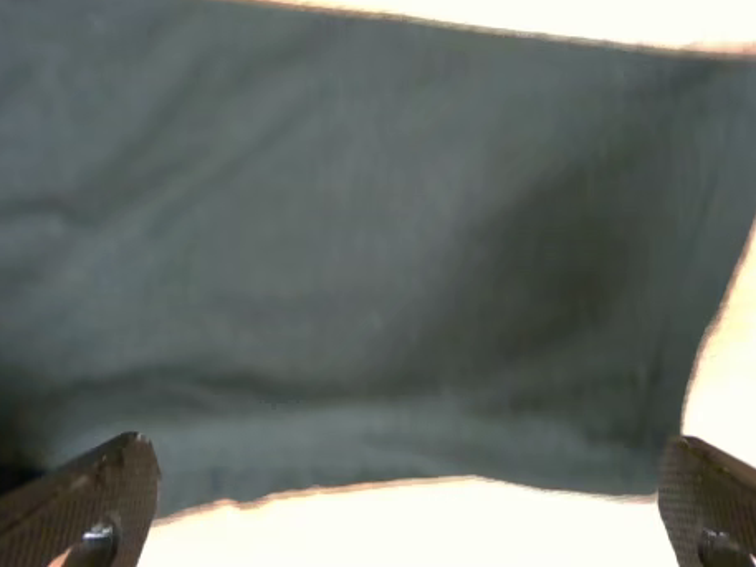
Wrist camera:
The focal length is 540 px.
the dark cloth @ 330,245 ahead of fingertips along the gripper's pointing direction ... 21.1 cm.
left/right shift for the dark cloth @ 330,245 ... Left 4.5 cm.
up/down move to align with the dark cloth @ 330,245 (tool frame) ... Down 4.4 cm.
